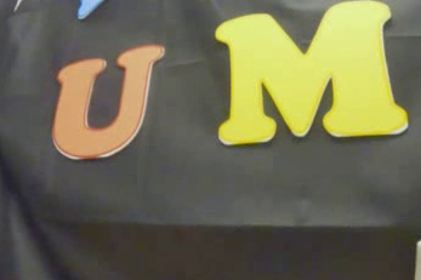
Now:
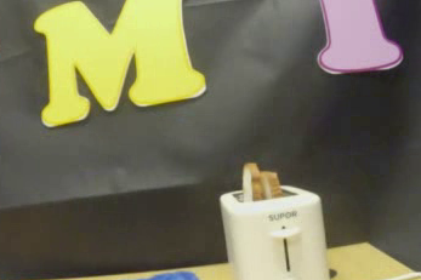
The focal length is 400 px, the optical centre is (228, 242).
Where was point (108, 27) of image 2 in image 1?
[302, 46]
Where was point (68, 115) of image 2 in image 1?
[250, 135]
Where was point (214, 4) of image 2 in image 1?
[413, 37]
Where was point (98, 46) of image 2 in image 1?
[290, 66]
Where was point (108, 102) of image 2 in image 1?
[298, 127]
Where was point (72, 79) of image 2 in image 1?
[258, 97]
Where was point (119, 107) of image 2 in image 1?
[310, 133]
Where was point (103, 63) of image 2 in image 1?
[295, 84]
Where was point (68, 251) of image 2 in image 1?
out of view
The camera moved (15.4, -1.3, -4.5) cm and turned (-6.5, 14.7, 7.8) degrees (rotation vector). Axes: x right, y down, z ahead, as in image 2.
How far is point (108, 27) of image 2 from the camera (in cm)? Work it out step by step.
In image 1: (302, 46)
Lens distortion: too large to triangulate
Estimated depth ≈ 70.5 cm
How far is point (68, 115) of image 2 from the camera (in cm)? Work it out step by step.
In image 1: (250, 135)
Lens distortion: too large to triangulate
Estimated depth ≈ 76.4 cm
